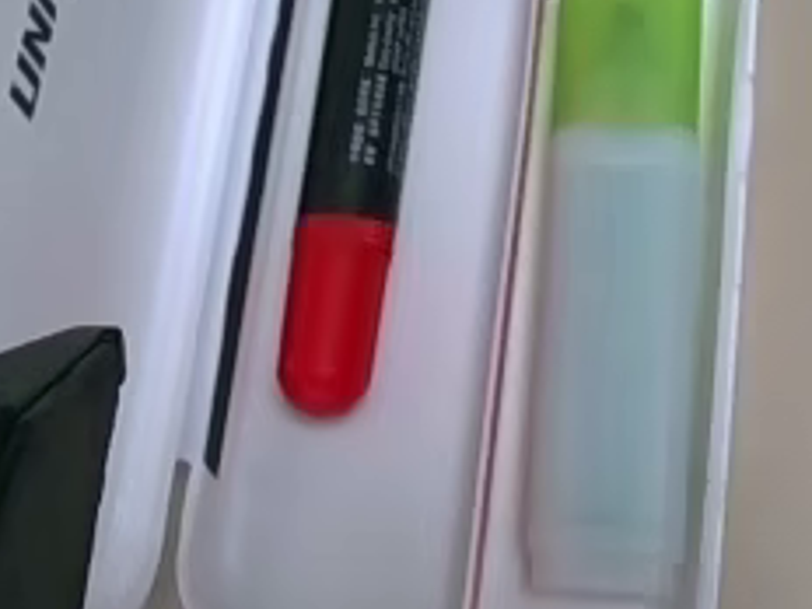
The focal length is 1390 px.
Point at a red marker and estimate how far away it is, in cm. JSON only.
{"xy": [376, 15], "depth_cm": 25.0}
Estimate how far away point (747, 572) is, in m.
0.226
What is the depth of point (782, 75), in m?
0.251
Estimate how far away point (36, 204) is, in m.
0.208
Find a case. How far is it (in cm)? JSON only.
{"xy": [50, 103], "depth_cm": 21.2}
